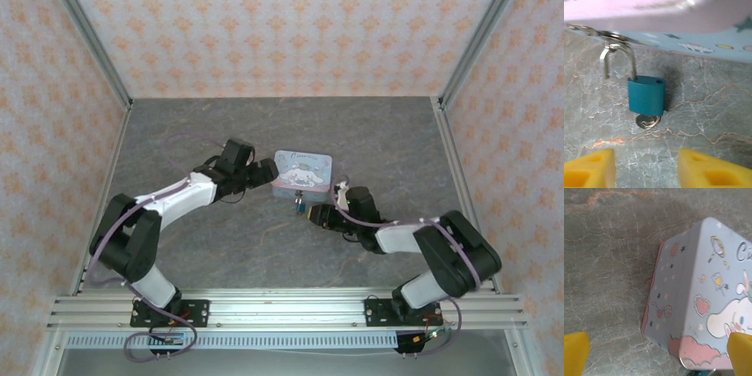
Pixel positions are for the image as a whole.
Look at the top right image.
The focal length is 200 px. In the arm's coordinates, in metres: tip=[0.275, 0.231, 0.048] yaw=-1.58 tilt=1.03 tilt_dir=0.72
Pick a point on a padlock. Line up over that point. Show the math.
Padlock: pixel (646, 94)
Going straight down, the gripper lands at: (692, 152)
Gap right in the picture ≈ -0.018 m
Gap up in the picture ≈ 0.035 m
Picture right, in the arm's axes = (cos(yaw), sin(yaw)) = (cos(-1.58), sin(-1.58)) = (-0.009, -1.000)
Picture up, in the arm's axes = (-sin(yaw), cos(yaw)) = (1.000, -0.009)
Move = gap right * picture right + gap up * picture up = -0.018 * (-0.009, -1.000) + 0.035 * (1.000, -0.009) = (0.035, 0.018) m
Target = tip + move = (0.275, 0.231) + (0.035, 0.018) = (0.310, 0.249) m
Length of the move = sqrt(0.035^2 + 0.018^2) = 0.039 m
Lined up to begin with (within 0.02 m)? 0.039 >= 0.02, so no
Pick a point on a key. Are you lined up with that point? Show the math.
Key: pixel (646, 121)
Going straight down, the gripper lands at: (692, 152)
Gap right in the picture ≈ -0.038 m
Gap up in the picture ≈ 0.019 m
Picture right, in the arm's axes = (cos(yaw), sin(yaw)) = (cos(-1.58), sin(-1.58)) = (-0.009, -1.000)
Picture up, in the arm's axes = (-sin(yaw), cos(yaw)) = (1.000, -0.009)
Move = gap right * picture right + gap up * picture up = -0.038 * (-0.009, -1.000) + 0.019 * (1.000, -0.009) = (0.019, 0.038) m
Target = tip + move = (0.275, 0.231) + (0.019, 0.038) = (0.294, 0.269) m
Length of the move = sqrt(0.019^2 + 0.038^2) = 0.042 m
Lined up (within 0.02 m)? 0.042 >= 0.02, so no
